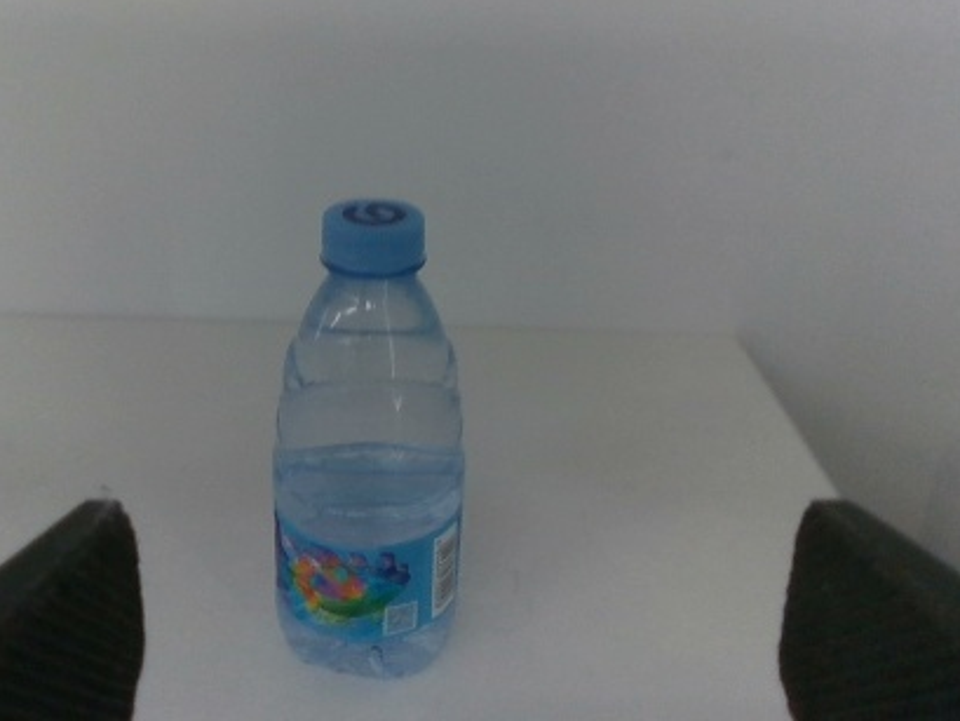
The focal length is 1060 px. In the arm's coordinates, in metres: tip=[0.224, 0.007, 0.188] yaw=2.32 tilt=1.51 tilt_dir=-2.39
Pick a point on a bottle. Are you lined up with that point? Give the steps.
Bottle: at (369, 461)
Going straight down, the gripper lands: below the picture
Error right in the picture ~ -0.013 m
Error up in the picture ~ 0.194 m
Picture right, in the arm's axes = (cos(yaw), sin(yaw)) = (cos(2.32), sin(2.32)) = (-0.681, 0.732)
Picture up, in the arm's axes = (-sin(yaw), cos(yaw)) = (-0.732, -0.681)
Move = error right * picture right + error up * picture up = -0.013 * (-0.681, 0.732) + 0.194 * (-0.732, -0.681) = (-0.133, -0.142) m
Goal = tip + move = (0.224, 0.007) + (-0.133, -0.142) = (0.091, -0.135) m
Distance to move = sqrt((-0.133)**2 + (-0.142)**2) = 0.195 m
Lined up (within 0.02 m)? 0.195 >= 0.02, so no
